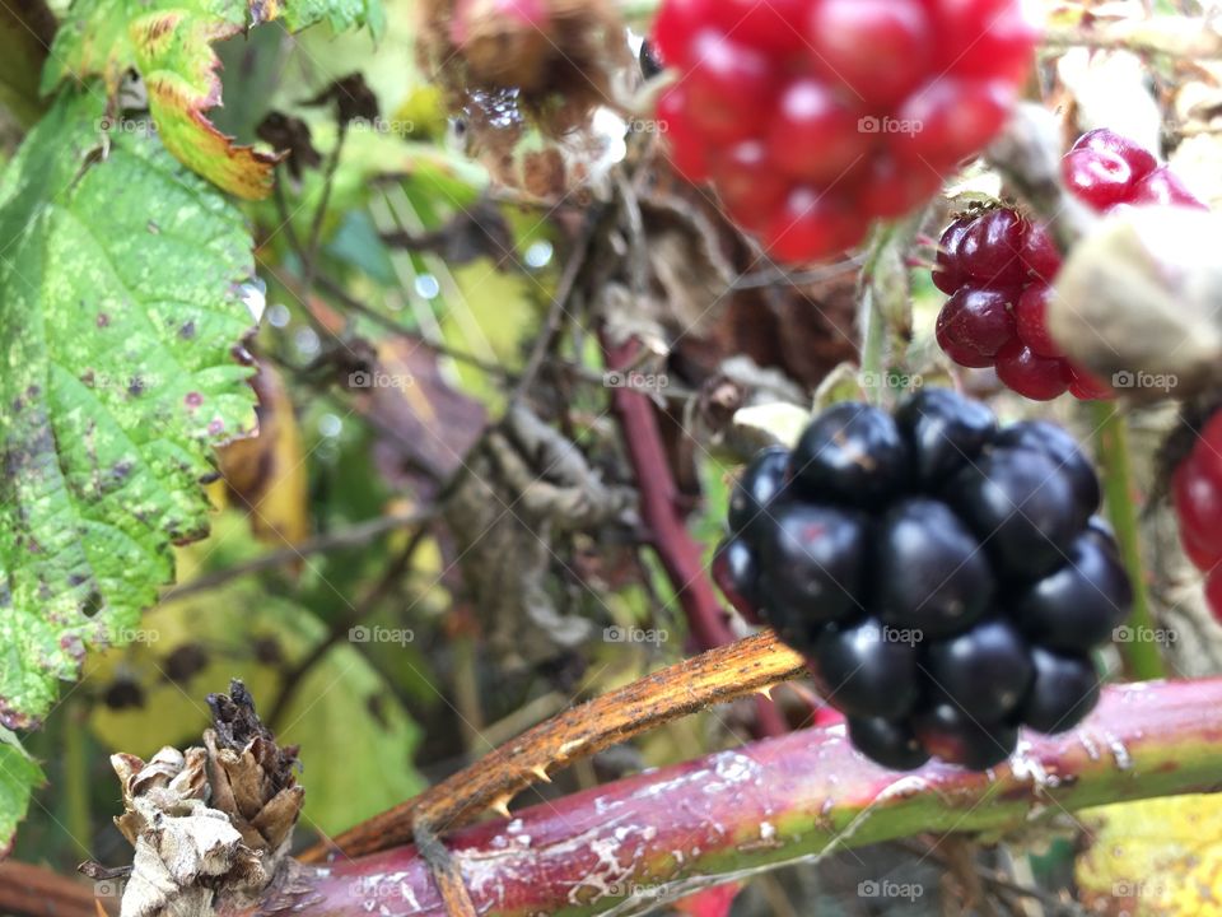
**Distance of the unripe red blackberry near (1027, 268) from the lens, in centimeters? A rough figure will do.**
9 cm.

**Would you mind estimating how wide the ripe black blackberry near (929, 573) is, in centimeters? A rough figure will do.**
2 cm.

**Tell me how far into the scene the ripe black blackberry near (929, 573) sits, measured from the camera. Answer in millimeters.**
81 mm.

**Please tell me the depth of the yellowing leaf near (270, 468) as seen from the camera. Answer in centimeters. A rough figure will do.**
18 cm.

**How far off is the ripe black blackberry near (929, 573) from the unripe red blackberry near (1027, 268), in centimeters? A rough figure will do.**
2 cm.

